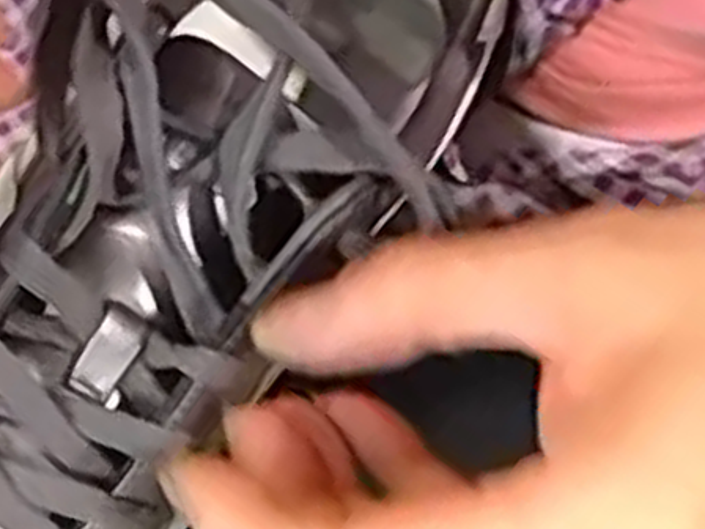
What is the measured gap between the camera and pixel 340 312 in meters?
0.204

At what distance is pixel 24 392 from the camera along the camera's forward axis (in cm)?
22.6

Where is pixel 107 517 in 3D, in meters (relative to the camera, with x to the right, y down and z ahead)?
(-0.047, 0.049, 0.224)

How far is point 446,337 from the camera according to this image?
20.0 centimetres

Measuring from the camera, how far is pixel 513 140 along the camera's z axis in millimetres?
326

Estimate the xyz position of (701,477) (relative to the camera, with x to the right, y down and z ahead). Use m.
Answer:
(0.045, 0.029, 0.170)

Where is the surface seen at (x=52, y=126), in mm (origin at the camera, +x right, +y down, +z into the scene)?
(-59, -27, 228)

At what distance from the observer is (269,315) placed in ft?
0.688

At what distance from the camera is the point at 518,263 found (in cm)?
19.8

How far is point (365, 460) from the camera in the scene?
9.04 inches

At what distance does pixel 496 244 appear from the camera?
0.201 metres

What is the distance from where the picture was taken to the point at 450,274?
200 millimetres
